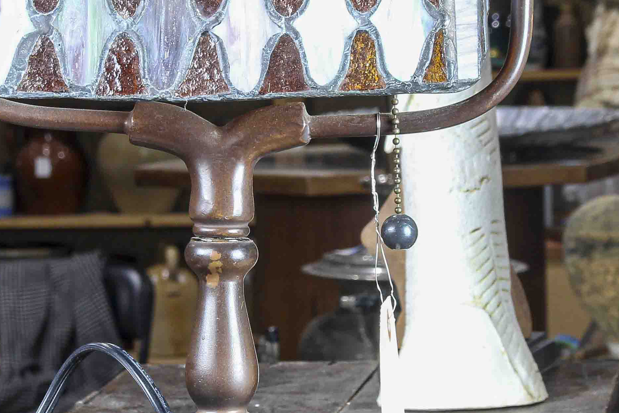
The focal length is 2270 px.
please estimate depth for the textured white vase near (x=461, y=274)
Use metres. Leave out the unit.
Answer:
1.32
